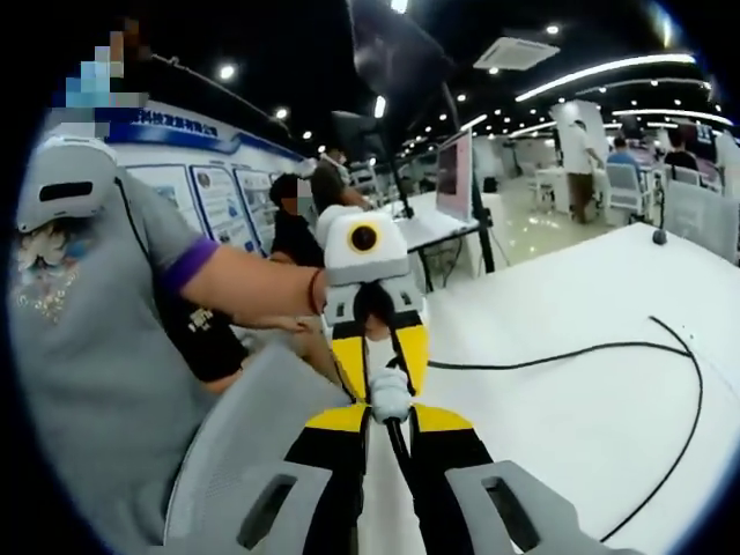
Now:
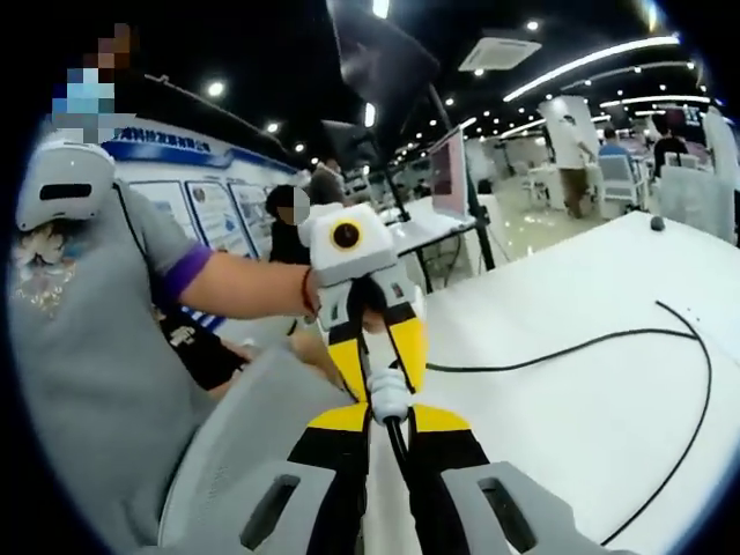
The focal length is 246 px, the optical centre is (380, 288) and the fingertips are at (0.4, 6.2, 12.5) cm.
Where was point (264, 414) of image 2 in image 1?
[263, 412]
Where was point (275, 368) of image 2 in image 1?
[276, 365]
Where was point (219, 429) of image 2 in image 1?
[220, 427]
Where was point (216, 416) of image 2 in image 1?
[218, 414]
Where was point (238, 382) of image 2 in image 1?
[239, 380]
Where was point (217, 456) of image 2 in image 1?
[219, 454]
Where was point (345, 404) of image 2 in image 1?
[343, 403]
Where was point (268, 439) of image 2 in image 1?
[267, 438]
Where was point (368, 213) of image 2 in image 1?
[386, 219]
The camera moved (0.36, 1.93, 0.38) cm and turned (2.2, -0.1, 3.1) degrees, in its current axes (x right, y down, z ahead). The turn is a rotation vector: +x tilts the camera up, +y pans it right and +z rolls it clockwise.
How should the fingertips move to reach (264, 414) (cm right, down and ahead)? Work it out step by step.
In image 1: (263, 412)
Lens distortion: too large to triangulate
Depth by eye ~ 23.8 cm
Right of the camera ~ -13.7 cm
Down from the camera ~ 14.8 cm
Offset = (right, down, depth) - fingertips = (-13.7, 14.8, 23.8) - (0.4, 6.2, 12.5) = (-14.1, 8.6, 11.3) cm
Between the fingers? no
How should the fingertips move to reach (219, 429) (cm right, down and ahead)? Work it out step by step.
In image 1: (220, 427)
Lens distortion: too large to triangulate
Depth by eye ~ 18.6 cm
Right of the camera ~ -17.1 cm
Down from the camera ~ 14.9 cm
Offset = (right, down, depth) - fingertips = (-17.1, 14.9, 18.6) - (0.4, 6.2, 12.5) = (-17.5, 8.7, 6.1) cm
Between the fingers? no
